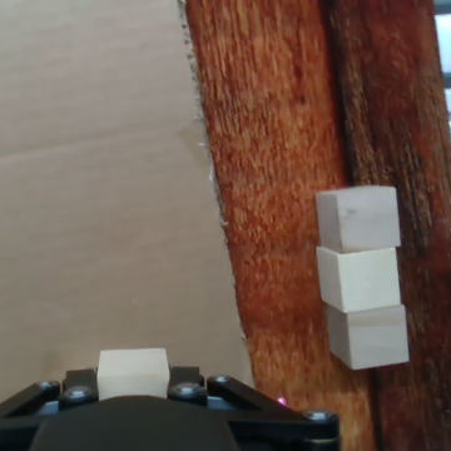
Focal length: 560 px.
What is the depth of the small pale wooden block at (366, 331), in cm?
29.0
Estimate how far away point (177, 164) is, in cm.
29.9
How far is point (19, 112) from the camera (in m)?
0.290
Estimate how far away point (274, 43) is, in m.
0.302
